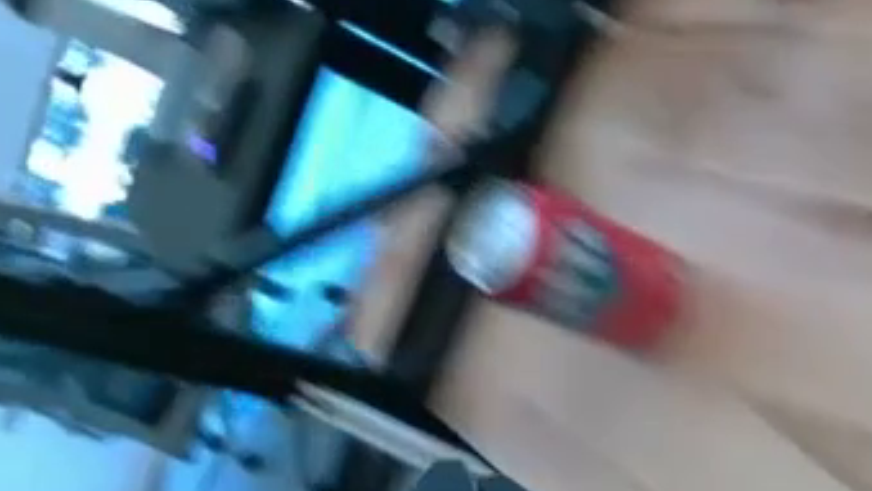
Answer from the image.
From the image, the width of the red Coca-Cola can at (541,253) is estimated at 0.060 m.
The actual length of the red Coca-Cola can at (541,253) is close to 0.134 m.
The red Coca-Cola can at (541,253) lies at roughly 0.414 m from the camera.
